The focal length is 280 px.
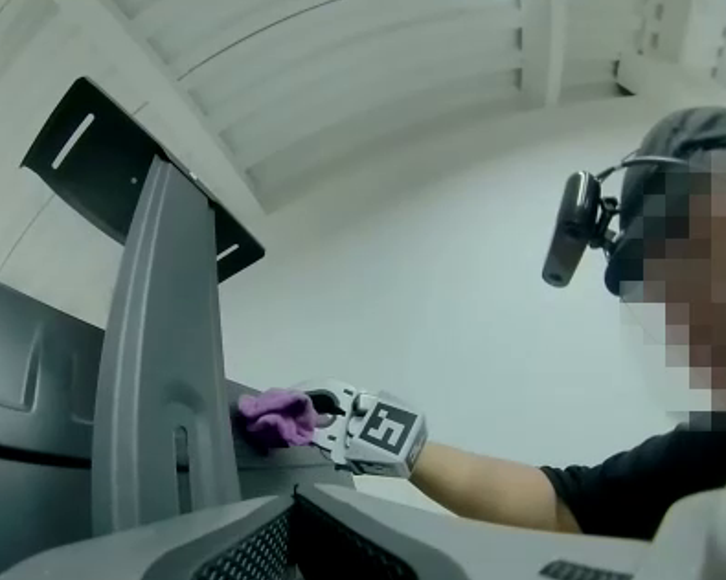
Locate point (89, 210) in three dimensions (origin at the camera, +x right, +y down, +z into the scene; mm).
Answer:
(-266, -101, 201)

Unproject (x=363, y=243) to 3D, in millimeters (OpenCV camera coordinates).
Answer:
(2, -184, 1124)

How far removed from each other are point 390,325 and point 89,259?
173.0 cm

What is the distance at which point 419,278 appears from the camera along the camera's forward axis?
0.99m

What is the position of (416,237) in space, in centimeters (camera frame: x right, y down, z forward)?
(19.9, -19.6, 107.8)

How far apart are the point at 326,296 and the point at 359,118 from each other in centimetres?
92.5

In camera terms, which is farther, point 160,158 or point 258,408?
point 258,408

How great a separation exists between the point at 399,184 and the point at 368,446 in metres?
1.16

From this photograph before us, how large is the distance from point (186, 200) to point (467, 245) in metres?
0.96

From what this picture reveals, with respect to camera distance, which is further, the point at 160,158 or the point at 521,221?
the point at 521,221

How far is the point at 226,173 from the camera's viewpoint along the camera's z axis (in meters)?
1.17

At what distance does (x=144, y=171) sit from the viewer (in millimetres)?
207

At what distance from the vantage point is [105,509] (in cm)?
5.6

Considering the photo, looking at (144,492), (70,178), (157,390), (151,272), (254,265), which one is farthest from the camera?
(254,265)

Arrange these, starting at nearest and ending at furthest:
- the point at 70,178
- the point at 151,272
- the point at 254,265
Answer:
the point at 151,272
the point at 70,178
the point at 254,265

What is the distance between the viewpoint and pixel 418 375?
0.82 m

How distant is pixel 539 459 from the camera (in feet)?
2.08

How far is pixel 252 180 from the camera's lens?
4.534 feet

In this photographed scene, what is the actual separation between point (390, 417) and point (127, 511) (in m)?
0.27

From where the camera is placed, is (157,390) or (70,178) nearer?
(157,390)

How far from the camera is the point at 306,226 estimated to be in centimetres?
125.0

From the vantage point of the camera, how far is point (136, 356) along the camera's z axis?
8.8 centimetres

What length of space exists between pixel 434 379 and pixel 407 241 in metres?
0.52
